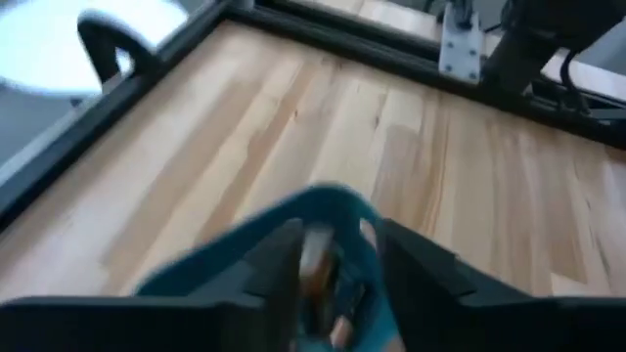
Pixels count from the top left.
1. Estimate the camera's range to the point at x=381, y=79.
Approximately 39.1 centimetres
2. Estimate the camera's range to the point at x=544, y=272.
Approximately 26.8 centimetres
3. Estimate the camera's range to the point at x=327, y=71.
Approximately 38.4 centimetres
4. Estimate the camera's range to the point at x=313, y=168.
Approximately 29.5 centimetres
5. Estimate the camera's range to the point at x=358, y=298.
Approximately 22.3 centimetres
6. Estimate the camera's range to the point at x=496, y=248.
Approximately 27.4 centimetres
7. Estimate, in the real 3D scene, the distance from the point at x=544, y=272 to the point at x=358, y=298.
Approximately 17.2 centimetres
8. I want to know how far the point at x=498, y=212 is from the camera.
Approximately 29.8 centimetres
